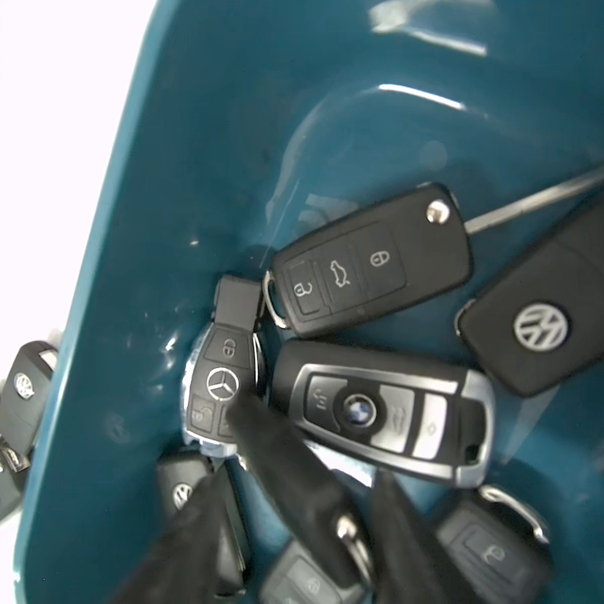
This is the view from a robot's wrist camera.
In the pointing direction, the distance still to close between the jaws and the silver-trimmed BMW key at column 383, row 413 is 2.3 centimetres.
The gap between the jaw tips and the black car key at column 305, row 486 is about 1.5 centimetres.
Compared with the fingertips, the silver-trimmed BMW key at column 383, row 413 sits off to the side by 2.9 centimetres to the right.
